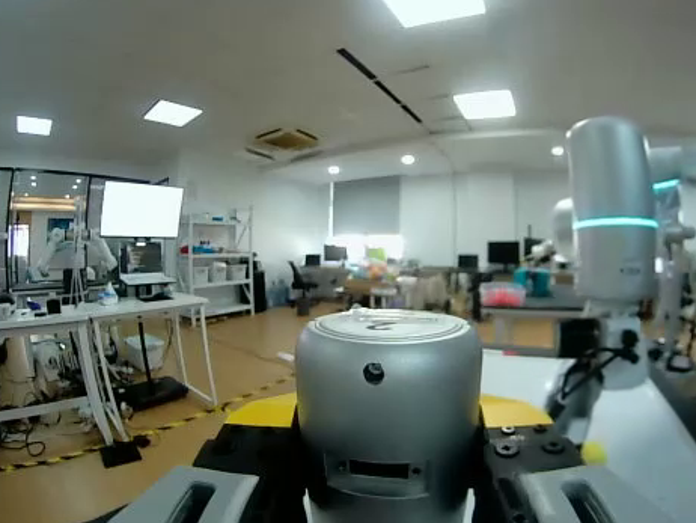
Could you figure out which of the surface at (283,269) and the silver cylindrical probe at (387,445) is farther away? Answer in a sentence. I'd go with the surface at (283,269).
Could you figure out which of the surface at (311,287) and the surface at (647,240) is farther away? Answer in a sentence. I'd go with the surface at (311,287).
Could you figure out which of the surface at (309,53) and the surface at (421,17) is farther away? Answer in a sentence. I'd go with the surface at (309,53).
